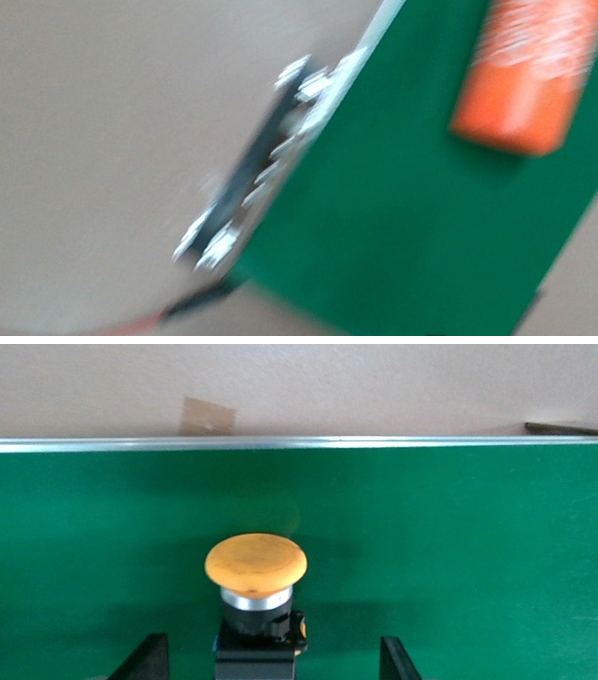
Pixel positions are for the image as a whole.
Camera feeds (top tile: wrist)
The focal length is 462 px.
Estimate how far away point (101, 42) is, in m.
0.28
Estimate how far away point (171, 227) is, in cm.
29.8
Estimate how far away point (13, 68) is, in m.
0.28
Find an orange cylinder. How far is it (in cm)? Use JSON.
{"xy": [536, 50], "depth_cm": 21.7}
